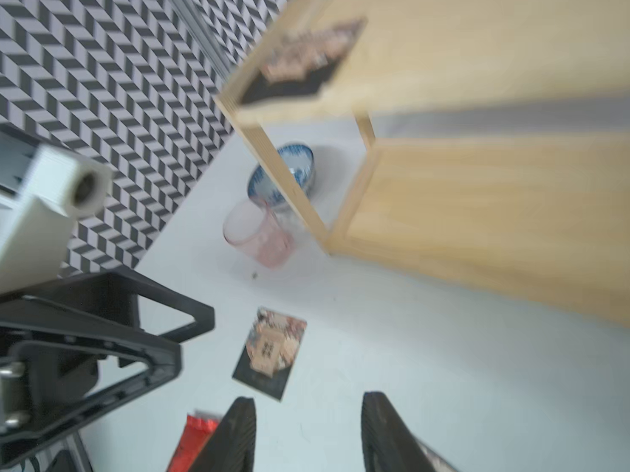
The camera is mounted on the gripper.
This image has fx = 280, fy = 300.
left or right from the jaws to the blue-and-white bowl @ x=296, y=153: Right
